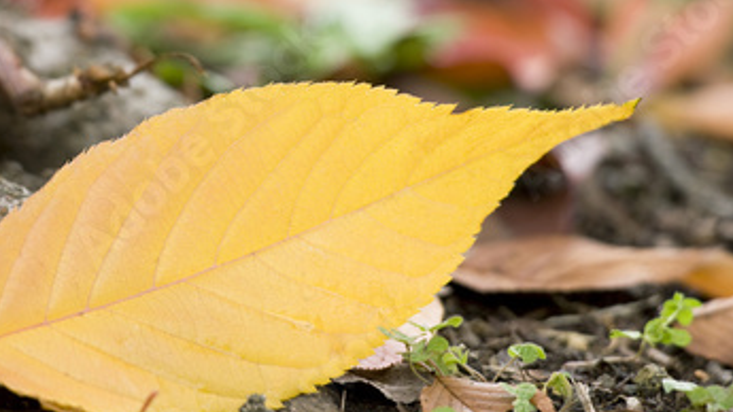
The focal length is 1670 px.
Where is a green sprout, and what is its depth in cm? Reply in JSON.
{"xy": [666, 323], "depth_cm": 25.1}
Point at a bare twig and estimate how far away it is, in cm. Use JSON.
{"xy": [39, 88], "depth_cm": 27.1}
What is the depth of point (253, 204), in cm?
22.9
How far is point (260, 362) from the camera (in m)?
0.225
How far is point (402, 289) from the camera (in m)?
0.228
